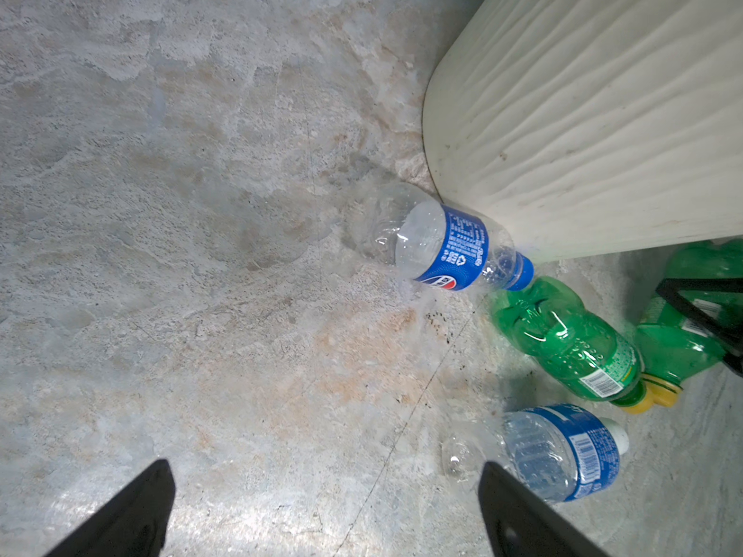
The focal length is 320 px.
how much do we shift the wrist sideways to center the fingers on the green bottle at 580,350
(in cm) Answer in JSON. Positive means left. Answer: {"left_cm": -20.5}
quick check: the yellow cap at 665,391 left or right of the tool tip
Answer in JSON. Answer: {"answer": "right"}
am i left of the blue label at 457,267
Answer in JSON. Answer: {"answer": true}
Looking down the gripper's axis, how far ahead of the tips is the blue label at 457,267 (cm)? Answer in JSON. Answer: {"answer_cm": 14.6}
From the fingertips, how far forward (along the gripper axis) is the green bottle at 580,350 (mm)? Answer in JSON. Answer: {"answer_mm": 143}
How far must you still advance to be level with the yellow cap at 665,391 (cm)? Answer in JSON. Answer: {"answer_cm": 15.8}
